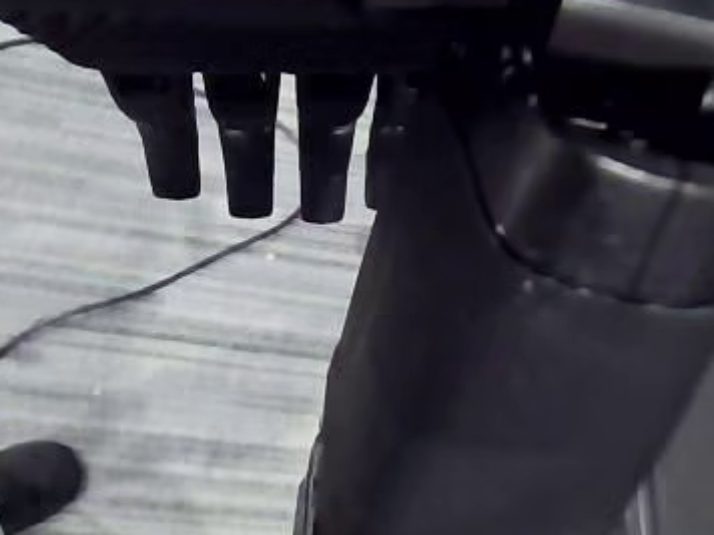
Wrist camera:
Query: What depth would a depth sensor at the camera report for the spot at pixel x=83, y=117? (Unit: m) Roughly is fine.
Result: 0.67
Query: Give me the depth of the spot at pixel x=259, y=59. (Unit: m) Roughly is fine.
Result: 0.07
Query: Using depth, how far is the spot at pixel x=83, y=117 from the spot at pixel x=528, y=277? (Unit: m) Roughly is fine.
Result: 0.71
Query: Tell me the distance between the camera and the spot at pixel x=414, y=385. (Unit: m) Roughly is fine.
Result: 0.07
Query: Judge whether the spot at pixel x=199, y=401 lies more than 1 m away from the camera. Answer yes or no.
Result: no
Query: Range to the spot at pixel x=528, y=277? (Unit: m) Roughly is fine.
Result: 0.06
Query: what depth is the spot at pixel x=446, y=327 at
(Unit: m) Roughly is fine.
Result: 0.06
